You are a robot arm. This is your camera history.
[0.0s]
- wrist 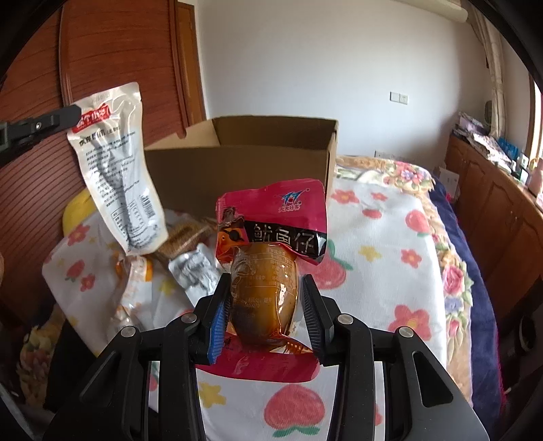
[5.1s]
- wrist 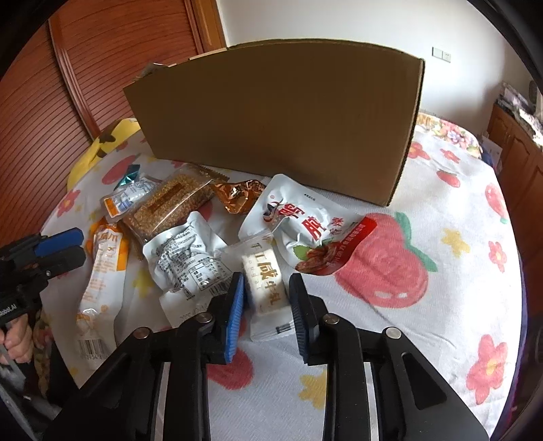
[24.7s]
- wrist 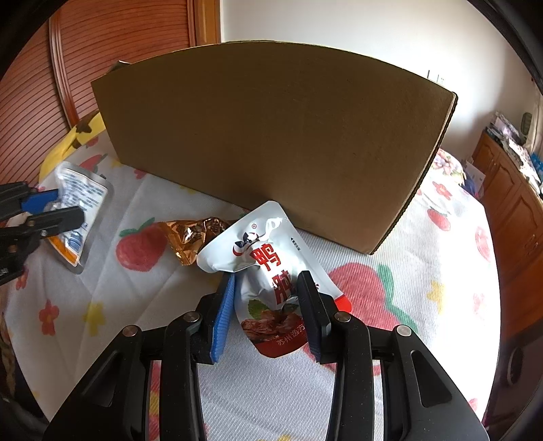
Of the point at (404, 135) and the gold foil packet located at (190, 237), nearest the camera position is the point at (404, 135).
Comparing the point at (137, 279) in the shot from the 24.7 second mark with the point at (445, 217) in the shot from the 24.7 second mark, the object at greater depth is the point at (445, 217) in the shot from the 24.7 second mark.
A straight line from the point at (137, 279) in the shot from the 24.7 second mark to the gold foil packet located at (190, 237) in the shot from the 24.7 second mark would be 5.4 centimeters long.
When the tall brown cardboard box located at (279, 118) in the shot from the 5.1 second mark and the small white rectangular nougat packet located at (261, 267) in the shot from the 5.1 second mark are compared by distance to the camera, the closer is the small white rectangular nougat packet.
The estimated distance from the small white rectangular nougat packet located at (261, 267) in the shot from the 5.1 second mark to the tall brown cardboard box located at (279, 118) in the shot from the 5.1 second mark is 10.4 centimeters.
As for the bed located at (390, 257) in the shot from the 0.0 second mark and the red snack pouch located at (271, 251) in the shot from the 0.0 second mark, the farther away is the bed.
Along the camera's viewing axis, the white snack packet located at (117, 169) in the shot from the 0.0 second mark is 14.6 centimeters out.
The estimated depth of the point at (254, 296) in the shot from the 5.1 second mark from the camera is 10.3 centimeters.
